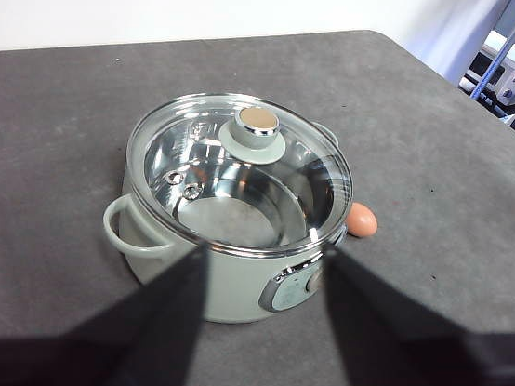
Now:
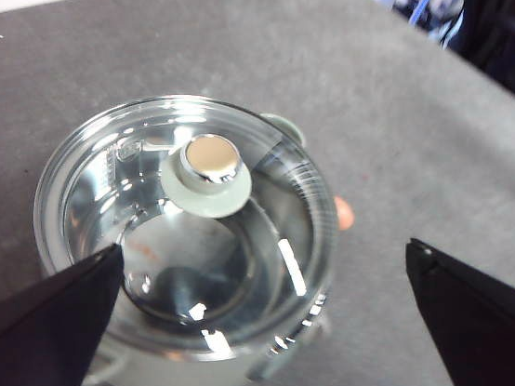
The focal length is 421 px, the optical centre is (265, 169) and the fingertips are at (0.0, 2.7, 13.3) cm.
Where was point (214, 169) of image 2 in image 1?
[258, 127]
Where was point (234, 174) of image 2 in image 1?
[272, 134]
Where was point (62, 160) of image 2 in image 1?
[154, 118]
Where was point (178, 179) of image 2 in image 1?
[232, 137]
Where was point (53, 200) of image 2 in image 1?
[143, 139]
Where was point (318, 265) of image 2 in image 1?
[330, 223]
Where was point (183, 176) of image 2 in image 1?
[236, 132]
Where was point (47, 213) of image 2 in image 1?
[139, 148]
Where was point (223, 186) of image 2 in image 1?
[263, 142]
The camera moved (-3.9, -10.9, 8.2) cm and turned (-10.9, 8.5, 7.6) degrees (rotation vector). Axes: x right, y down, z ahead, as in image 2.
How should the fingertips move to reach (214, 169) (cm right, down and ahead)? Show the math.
Match in image 1: (258, 127)
Lens distortion: small
Without the rotation = (258, 127) rotated by (10.9, -8.5, -7.6) degrees = (182, 48)
Shift in y = 48 - 169 = -121 px
Pixels from centre = 48 - 169 = -121 px
Depth = (focal length · move down - pixels from centre · move ahead) / shift = (421 · (-10.9) - (-121) · 8.2) / (-121) = (-4588.9 - (-992.2)) / (-121) = -3596.7 / (-121) = 29.7 cm
Right of the camera = (x - centre x) · depth / focal length = (214 - 265) · 29.7 / 421 = -3.6 cm
Down from the camera = (y - centre y) · depth / focal length = (169 - 169) · 29.7 / 421 = 0.0 cm
From the fingertips = (right, down, depth) - fingertips = (-3.6, 0.0, 29.7) - (0.0, 2.7, 13.3) = (-3.6, -2.7, 16.4) cm
Between the fingers? no
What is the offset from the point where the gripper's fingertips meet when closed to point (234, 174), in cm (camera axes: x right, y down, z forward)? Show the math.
Match in image 1: (272, 134)
Lens distortion: small
Without the rotation = (272, 134) rotated by (10.9, -8.5, -7.6) degrees = (198, 54)
Shift in y = 54 - 174 = -120 px
Pixels from centre = 54 - 169 = -115 px
Depth = (focal length · move down - pixels from centre · move ahead) / shift = (421 · (-10.9) - (-115) · 8.2) / (-120) = (-4588.9 - (-943)) / (-120) = -3645.9 / (-120) = 30.4 cm
Right of the camera = (x - centre x) · depth / focal length = (234 - 265) · 30.4 / 421 = -2.2 cm
Down from the camera = (y - centre y) · depth / focal length = (174 - 169) · 30.4 / 421 = 0.4 cm
From the fingertips = (right, down, depth) - fingertips = (-2.2, 0.4, 30.4) - (0.0, 2.7, 13.3) = (-2.2, -2.3, 17.1) cm
Between the fingers? no
